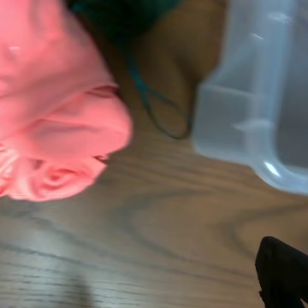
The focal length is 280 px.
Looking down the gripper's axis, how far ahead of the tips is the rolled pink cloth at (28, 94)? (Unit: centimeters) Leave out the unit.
13.7
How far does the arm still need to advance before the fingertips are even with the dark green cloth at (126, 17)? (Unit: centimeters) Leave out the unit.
17.8
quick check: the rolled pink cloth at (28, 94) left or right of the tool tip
left
